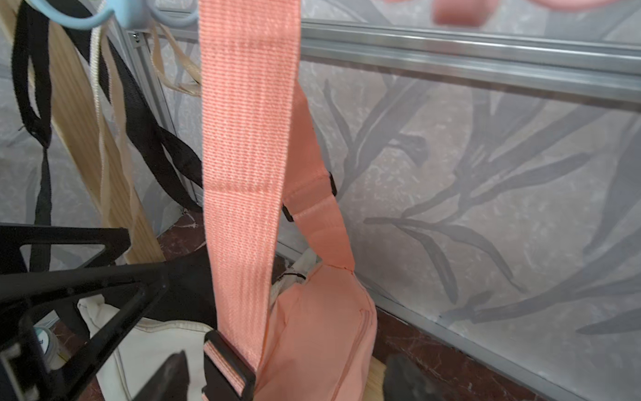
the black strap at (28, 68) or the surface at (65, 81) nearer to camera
black strap at (28, 68)
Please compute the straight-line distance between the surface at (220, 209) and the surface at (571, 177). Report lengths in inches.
13.7
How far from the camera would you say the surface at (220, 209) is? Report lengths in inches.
5.7
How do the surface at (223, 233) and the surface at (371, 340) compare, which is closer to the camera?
surface at (223, 233)
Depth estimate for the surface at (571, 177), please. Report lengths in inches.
13.2
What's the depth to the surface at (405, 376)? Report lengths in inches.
3.4
